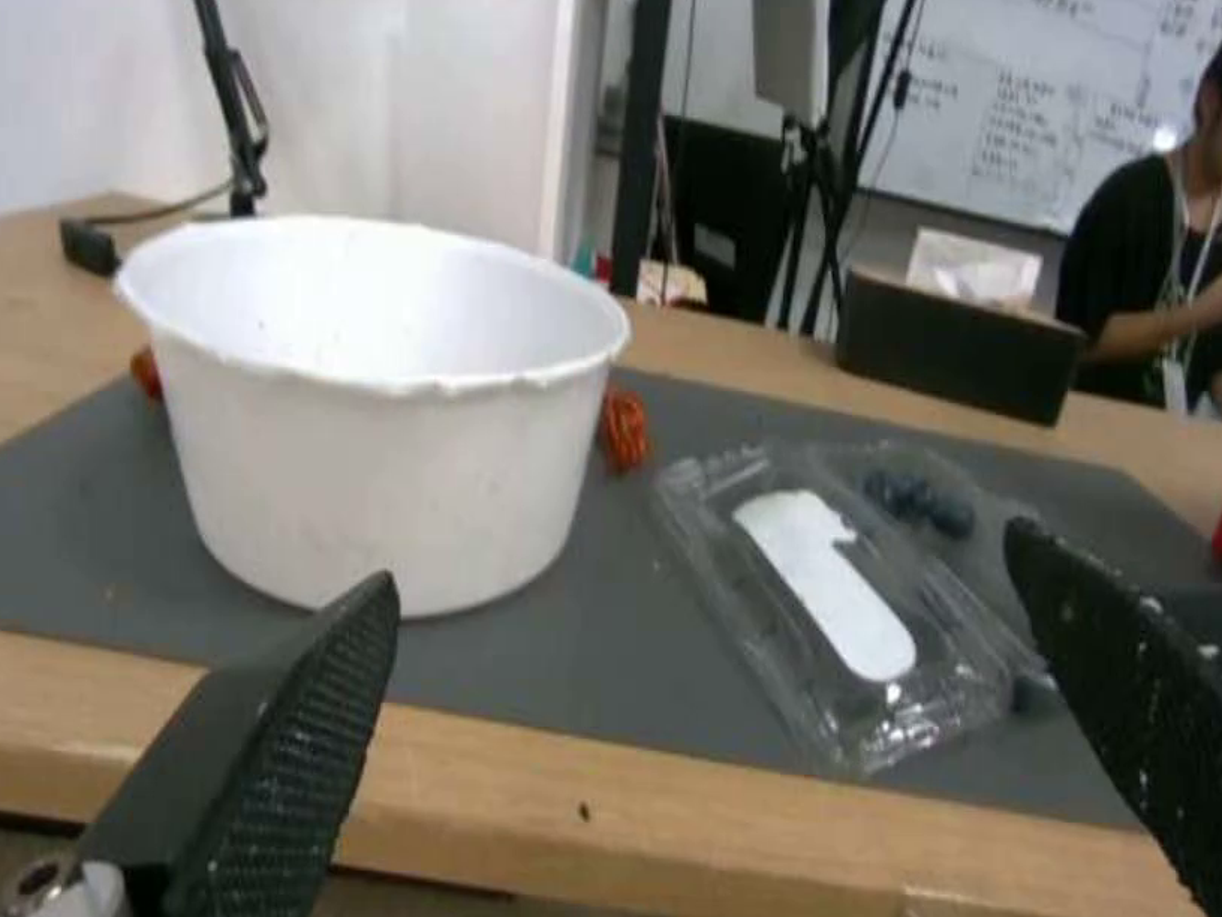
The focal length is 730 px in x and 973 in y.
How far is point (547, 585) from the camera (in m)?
0.358
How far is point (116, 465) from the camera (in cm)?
37.4
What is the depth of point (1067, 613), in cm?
10.5
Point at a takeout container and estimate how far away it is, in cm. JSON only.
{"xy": [384, 388], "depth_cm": 25.6}
